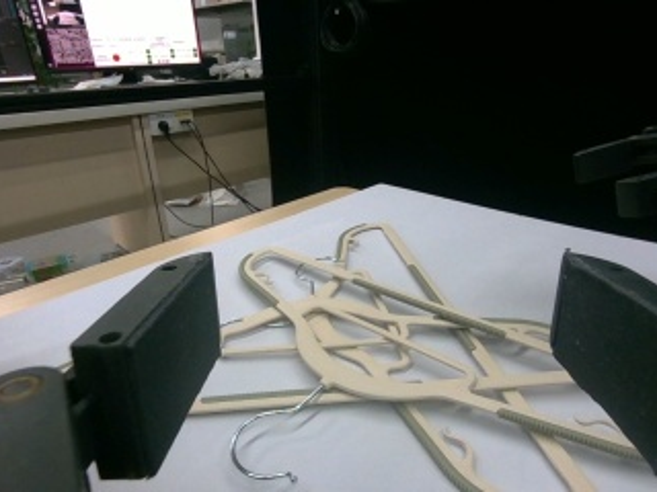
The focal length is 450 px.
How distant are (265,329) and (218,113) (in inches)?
60.97

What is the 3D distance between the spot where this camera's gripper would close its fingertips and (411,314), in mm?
298

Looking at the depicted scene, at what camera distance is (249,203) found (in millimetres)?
2095

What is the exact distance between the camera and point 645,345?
73 millimetres

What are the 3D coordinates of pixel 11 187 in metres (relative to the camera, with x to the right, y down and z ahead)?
(-1.005, -0.186, 1.453)

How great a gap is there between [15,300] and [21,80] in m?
1.698

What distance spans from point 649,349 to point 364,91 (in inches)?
54.04

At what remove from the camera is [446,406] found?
0.966 feet

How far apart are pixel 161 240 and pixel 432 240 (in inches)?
58.20

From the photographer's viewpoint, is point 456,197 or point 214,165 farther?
point 214,165

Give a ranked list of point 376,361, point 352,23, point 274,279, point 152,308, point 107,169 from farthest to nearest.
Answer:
point 107,169, point 352,23, point 274,279, point 376,361, point 152,308

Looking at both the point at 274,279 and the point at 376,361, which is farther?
the point at 274,279

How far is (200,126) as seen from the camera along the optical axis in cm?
174.1

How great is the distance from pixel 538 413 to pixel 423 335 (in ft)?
0.355

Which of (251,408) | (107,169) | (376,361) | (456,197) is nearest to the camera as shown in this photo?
(251,408)

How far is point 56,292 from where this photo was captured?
0.509m

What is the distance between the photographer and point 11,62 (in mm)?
1829

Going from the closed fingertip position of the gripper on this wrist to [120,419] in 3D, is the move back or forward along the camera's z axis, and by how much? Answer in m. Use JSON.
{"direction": "back", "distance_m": 0.045}

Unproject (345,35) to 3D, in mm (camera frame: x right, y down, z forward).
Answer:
(54, -637, 1343)

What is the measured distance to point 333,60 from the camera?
141.4 centimetres

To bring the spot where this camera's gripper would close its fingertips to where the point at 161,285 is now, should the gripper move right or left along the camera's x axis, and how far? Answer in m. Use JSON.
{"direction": "left", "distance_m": 0.046}

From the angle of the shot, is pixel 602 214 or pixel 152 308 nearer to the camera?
pixel 152 308

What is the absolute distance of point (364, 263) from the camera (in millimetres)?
491

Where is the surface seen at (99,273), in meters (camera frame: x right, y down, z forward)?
(-0.274, 0.033, 0.545)

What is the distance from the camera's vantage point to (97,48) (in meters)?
1.746

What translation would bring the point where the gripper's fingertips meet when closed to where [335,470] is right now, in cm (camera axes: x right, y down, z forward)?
(-1.1, 12.1, 14.1)

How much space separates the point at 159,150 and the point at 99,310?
4.534 feet
